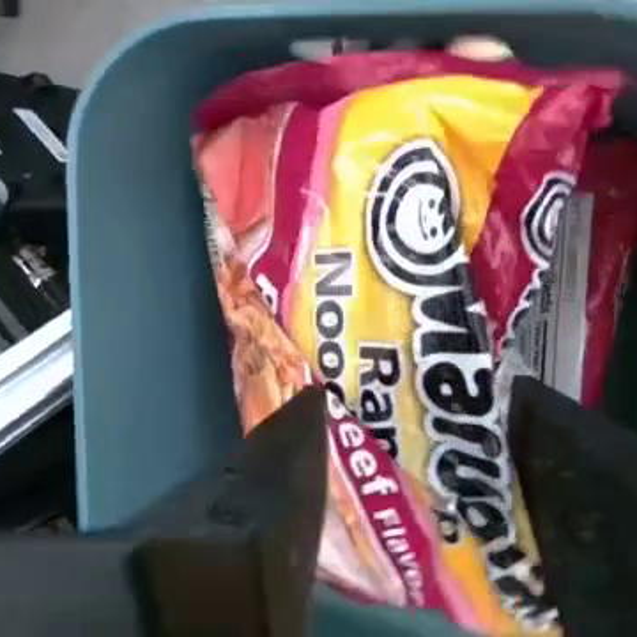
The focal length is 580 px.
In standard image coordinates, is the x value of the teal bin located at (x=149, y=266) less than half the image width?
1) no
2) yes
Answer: 2
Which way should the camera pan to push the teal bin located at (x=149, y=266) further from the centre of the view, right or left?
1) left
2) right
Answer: 2
